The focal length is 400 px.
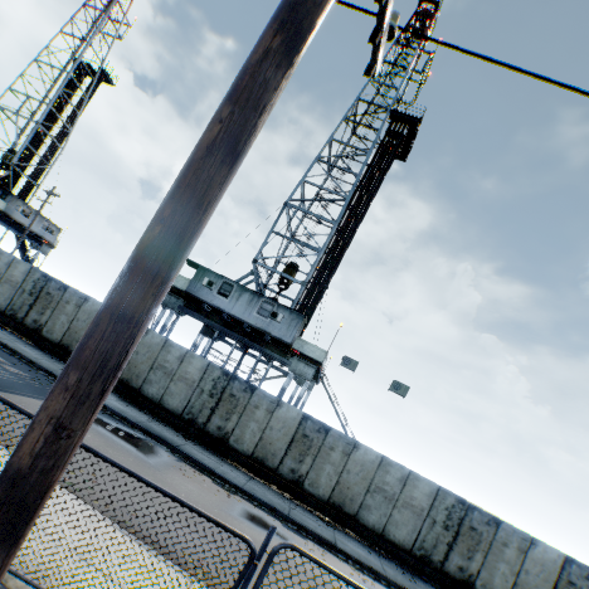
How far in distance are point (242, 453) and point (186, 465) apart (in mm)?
3803

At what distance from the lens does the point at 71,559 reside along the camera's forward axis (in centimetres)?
518

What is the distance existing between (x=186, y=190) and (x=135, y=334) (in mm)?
639

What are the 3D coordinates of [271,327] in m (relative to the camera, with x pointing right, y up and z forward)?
(-1.38, -1.94, 22.19)

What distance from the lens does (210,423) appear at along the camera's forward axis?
684 inches

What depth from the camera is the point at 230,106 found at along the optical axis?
1811mm

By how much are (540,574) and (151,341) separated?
18.5m

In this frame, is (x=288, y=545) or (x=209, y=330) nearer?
(x=288, y=545)

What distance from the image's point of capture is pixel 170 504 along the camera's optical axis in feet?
31.2

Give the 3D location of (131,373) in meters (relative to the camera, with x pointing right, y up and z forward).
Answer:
(-7.80, -3.78, 18.19)

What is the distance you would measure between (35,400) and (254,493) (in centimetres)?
805

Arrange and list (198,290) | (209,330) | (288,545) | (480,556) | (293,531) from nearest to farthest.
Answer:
(288,545), (293,531), (480,556), (198,290), (209,330)

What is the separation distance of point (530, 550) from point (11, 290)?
2615 centimetres

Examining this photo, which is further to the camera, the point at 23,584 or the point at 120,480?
the point at 120,480

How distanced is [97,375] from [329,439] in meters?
16.7

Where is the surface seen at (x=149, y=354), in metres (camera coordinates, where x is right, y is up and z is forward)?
(-6.99, -2.90, 18.43)

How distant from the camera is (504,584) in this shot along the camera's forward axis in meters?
15.2

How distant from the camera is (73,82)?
4451cm

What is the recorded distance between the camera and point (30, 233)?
37.4m

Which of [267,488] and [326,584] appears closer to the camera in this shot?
[326,584]

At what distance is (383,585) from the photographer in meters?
12.3

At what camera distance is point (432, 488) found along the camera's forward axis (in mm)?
16292

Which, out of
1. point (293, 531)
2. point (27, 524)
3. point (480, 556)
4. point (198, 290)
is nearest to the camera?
point (27, 524)
